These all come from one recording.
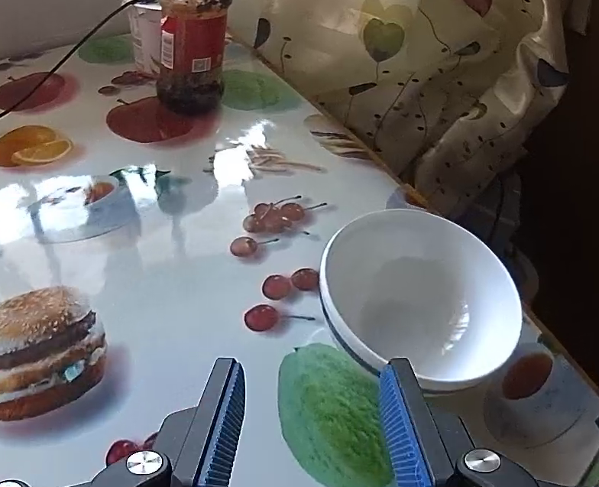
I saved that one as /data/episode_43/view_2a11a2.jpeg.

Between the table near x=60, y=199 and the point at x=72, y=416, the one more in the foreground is the point at x=72, y=416.
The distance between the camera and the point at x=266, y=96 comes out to 18.2 in.
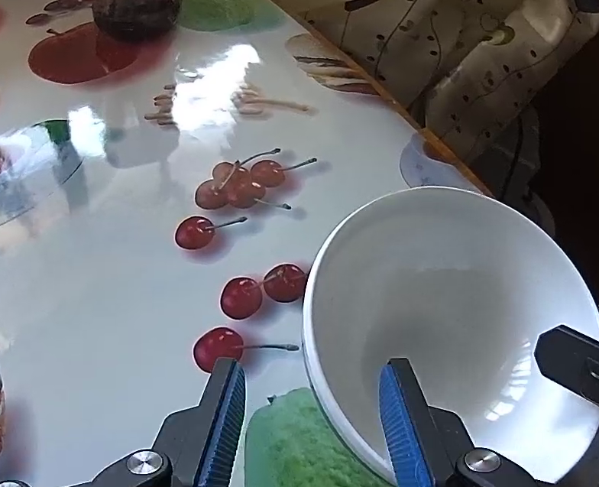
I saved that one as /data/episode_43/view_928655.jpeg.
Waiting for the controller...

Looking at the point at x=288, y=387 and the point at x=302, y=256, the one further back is the point at x=302, y=256.
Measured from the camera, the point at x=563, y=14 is 15.2 in away.
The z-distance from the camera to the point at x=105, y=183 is 8.7 in.
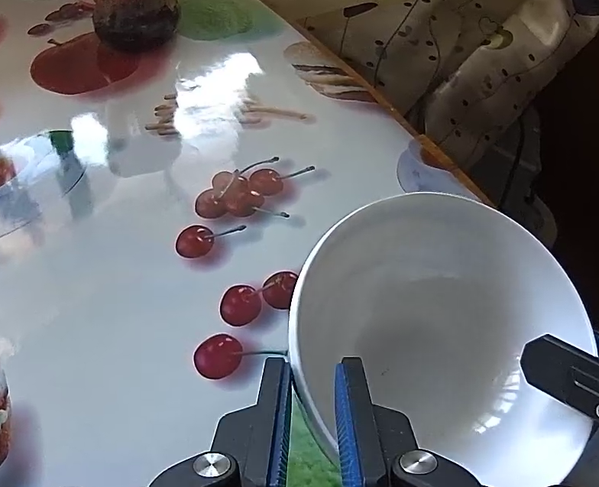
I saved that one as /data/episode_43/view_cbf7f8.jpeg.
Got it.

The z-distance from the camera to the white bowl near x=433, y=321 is 6.2 in.
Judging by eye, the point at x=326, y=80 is 12.0 in from the camera.
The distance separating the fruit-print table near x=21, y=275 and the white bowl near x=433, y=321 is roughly 7.1 in.
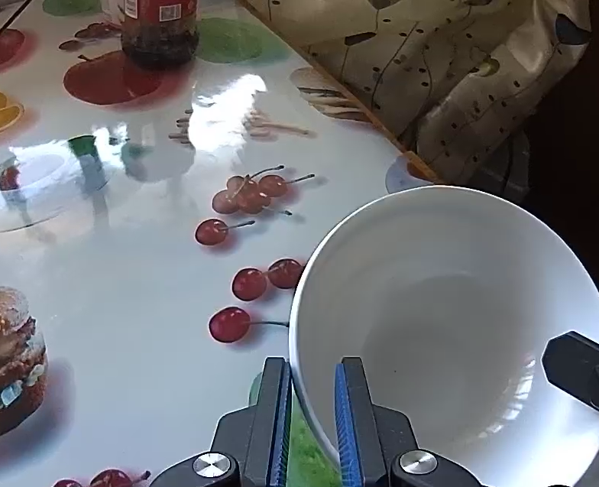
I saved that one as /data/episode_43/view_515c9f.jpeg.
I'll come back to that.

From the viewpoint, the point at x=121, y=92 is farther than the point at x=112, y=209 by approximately 2.7 in.
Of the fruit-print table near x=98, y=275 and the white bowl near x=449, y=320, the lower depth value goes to the white bowl.
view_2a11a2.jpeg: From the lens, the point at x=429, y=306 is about 10.5 in away.
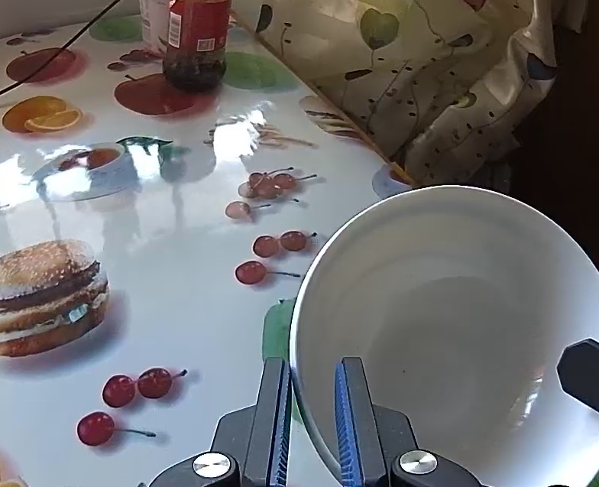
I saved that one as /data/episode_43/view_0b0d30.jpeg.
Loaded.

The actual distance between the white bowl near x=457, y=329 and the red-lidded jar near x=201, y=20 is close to 14.2 in.
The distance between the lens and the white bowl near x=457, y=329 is 6.3 in.
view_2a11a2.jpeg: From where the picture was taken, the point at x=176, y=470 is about 3.1 in away.
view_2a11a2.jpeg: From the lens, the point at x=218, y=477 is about 3.4 in away.
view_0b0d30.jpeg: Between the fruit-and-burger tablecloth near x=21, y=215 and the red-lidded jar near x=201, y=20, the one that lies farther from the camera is the red-lidded jar.
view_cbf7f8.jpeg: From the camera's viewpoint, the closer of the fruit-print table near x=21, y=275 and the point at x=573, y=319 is the point at x=573, y=319.
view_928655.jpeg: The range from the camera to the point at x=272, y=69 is 11.5 in.
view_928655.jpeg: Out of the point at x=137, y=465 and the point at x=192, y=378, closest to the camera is the point at x=137, y=465.
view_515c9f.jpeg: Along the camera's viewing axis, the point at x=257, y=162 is 11.7 in out.
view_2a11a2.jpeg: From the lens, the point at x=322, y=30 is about 20.5 in away.
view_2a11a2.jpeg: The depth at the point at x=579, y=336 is 36.9 in.
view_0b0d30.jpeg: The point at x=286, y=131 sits 16.6 in from the camera.
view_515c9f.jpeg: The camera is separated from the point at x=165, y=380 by 8.0 in.
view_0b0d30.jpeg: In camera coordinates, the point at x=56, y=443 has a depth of 8.0 in.
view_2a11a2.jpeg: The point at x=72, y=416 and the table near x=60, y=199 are 6.8 in apart.
